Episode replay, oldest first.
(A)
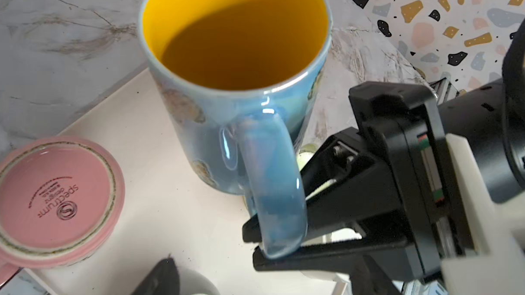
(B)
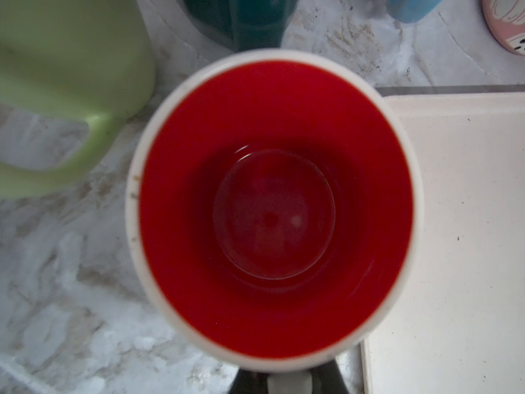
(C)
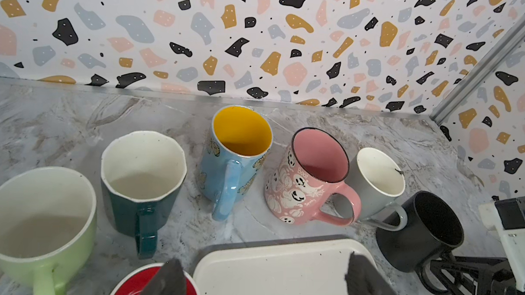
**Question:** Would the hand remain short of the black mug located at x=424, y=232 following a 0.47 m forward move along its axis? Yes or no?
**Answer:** No.

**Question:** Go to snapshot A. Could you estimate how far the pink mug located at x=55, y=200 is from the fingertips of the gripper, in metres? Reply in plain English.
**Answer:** Straight-line range from the fingertips to the pink mug located at x=55, y=200: 0.188 m.

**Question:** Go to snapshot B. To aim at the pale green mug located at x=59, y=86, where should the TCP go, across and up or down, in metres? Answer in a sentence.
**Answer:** The horizontal and vertical correction to target the pale green mug located at x=59, y=86 is 0.082 m to the left and 0.088 m up.

